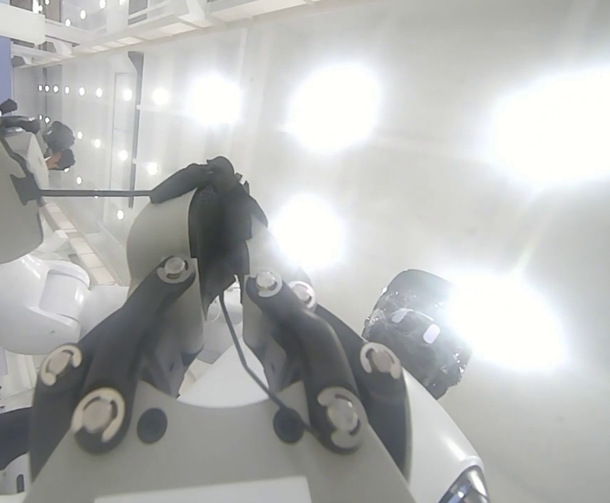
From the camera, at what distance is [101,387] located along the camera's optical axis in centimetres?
6.5

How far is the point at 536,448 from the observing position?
399.2 cm

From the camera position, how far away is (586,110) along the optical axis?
3.29m

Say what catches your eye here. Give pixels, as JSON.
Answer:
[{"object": "zip tie", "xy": [95, 194]}]

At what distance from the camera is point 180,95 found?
5118 millimetres

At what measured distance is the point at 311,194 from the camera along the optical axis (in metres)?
4.79

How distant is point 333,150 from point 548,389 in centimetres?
327.0

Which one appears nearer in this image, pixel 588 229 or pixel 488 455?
pixel 588 229

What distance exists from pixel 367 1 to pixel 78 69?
233.30 inches

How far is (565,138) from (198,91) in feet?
15.73

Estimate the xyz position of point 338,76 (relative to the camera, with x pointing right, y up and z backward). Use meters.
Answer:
(0.422, 2.390, -4.186)

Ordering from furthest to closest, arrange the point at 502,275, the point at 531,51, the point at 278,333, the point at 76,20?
the point at 76,20 > the point at 502,275 > the point at 531,51 > the point at 278,333

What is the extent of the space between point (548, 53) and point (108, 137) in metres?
6.77

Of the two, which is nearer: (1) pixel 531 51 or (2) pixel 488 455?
(1) pixel 531 51

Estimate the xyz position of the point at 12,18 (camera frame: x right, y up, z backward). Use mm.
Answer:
(-4563, 3648, -3523)

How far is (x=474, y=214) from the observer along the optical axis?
12.946ft

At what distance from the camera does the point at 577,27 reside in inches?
124.02

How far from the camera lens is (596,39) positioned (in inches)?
122.95
